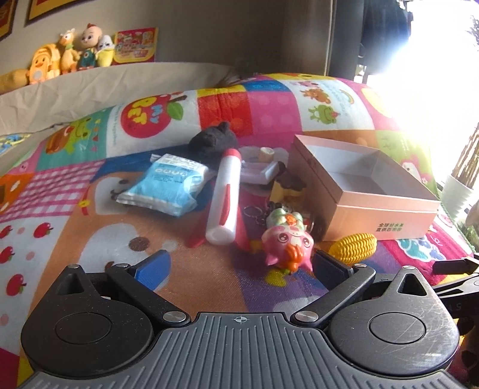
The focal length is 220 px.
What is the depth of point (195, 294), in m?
0.17
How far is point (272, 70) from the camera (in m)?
1.00
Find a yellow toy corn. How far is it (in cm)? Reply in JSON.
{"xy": [353, 249], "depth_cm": 20.6}
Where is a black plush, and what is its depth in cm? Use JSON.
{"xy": [207, 147], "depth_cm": 32.5}
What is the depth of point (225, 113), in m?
0.41
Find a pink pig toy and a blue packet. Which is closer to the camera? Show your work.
Pink pig toy: pixel (288, 246), depth: about 18.9 cm
Blue packet: pixel (168, 188), depth: about 23.8 cm
Compare the depths: 18.9 < 23.8
Closer to the camera: pink pig toy
